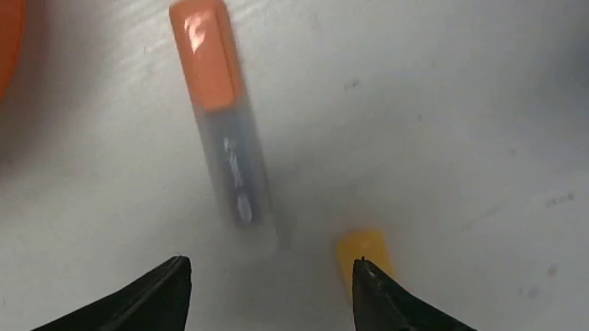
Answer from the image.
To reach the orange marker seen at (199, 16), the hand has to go left.
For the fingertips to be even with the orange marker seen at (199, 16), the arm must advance 9.1 cm.
